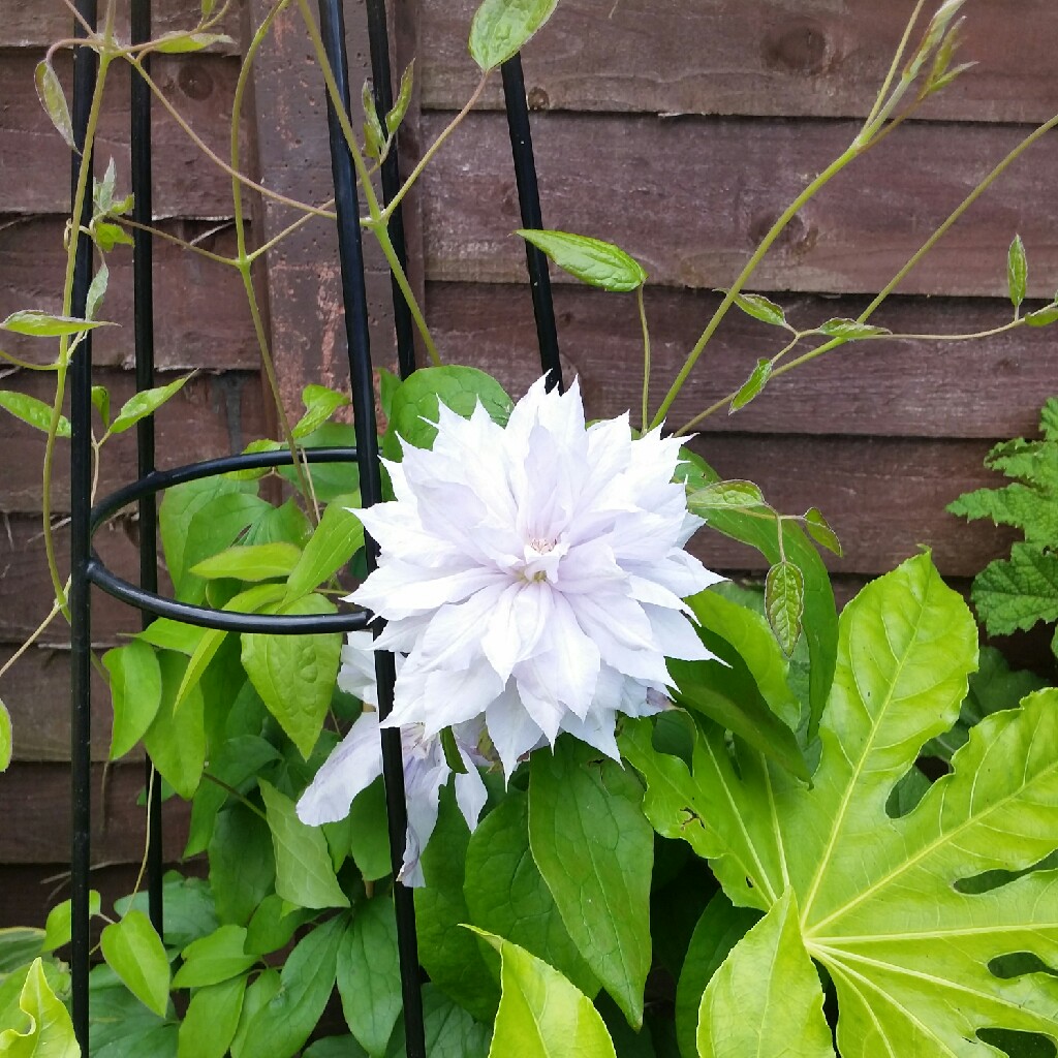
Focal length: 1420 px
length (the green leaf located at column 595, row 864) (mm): 112
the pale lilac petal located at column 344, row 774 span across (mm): 21
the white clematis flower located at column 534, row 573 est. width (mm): 139
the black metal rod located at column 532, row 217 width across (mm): 8
